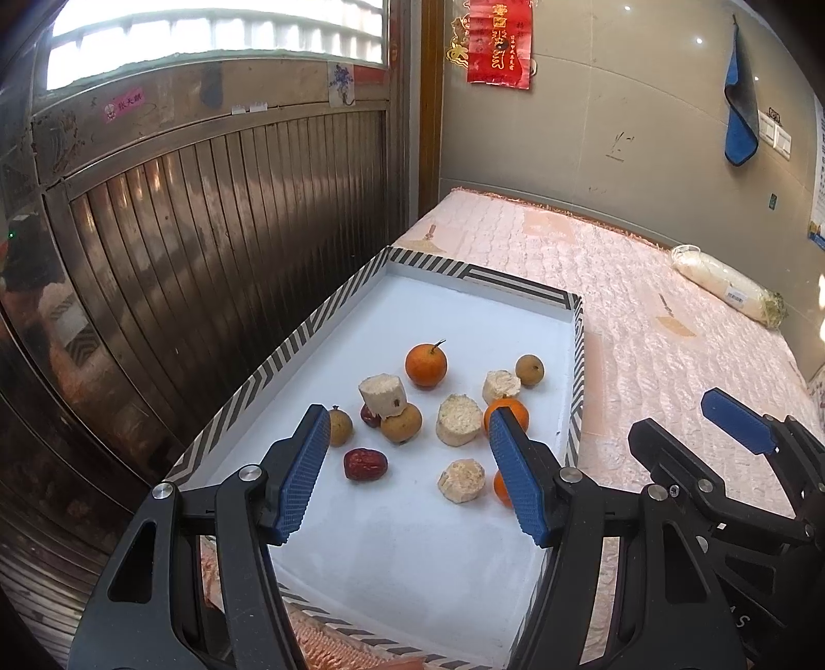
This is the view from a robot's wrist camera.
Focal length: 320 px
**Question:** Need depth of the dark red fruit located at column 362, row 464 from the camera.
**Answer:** It's 0.182 metres away.

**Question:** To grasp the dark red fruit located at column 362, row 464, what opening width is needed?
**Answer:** About 0.028 metres across.

